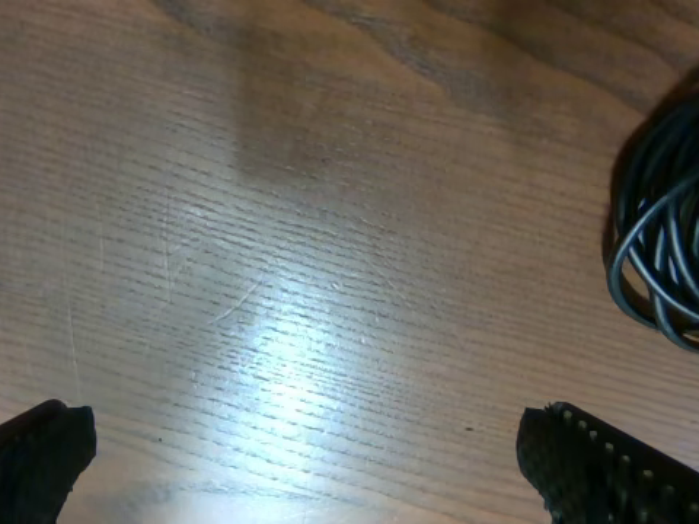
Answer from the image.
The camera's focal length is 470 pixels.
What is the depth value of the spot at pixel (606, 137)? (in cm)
16.2 centimeters
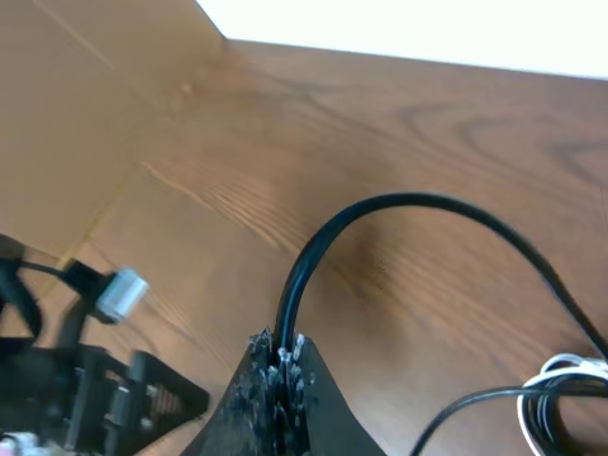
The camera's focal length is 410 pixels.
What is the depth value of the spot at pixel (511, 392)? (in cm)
39.7 centimeters
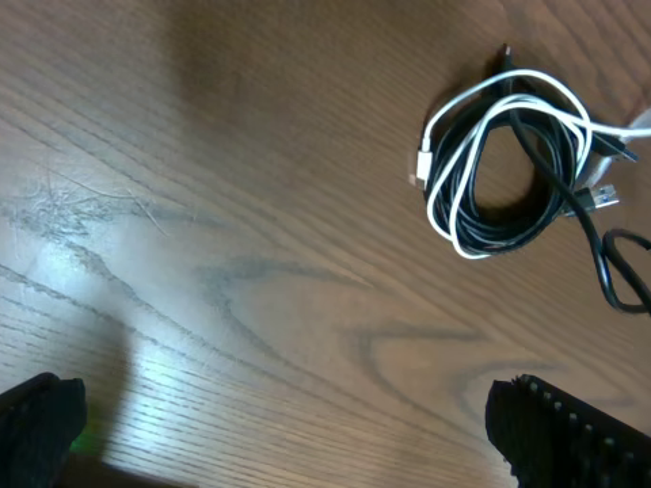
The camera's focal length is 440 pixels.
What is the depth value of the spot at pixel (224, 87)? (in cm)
23.0 centimeters
